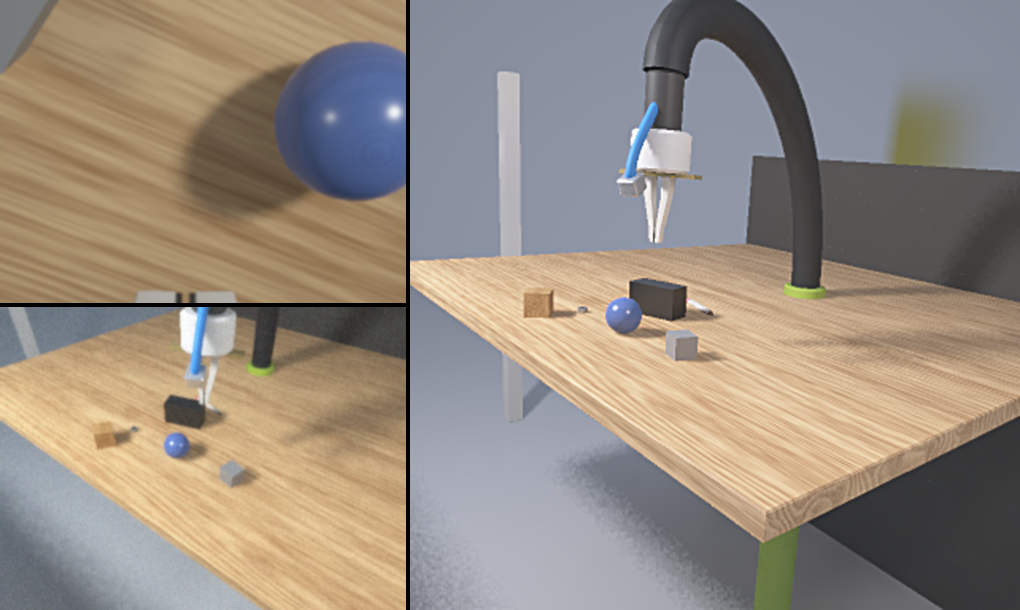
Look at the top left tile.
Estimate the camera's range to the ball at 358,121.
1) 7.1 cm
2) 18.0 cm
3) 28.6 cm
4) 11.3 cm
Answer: 2
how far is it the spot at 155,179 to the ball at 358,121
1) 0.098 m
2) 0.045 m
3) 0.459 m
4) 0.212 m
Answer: 1
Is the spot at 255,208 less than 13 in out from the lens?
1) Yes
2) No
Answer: 1
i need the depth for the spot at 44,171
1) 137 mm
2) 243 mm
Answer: 2
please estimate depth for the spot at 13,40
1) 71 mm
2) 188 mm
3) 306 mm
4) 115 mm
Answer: 2
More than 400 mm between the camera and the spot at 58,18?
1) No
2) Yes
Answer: 1
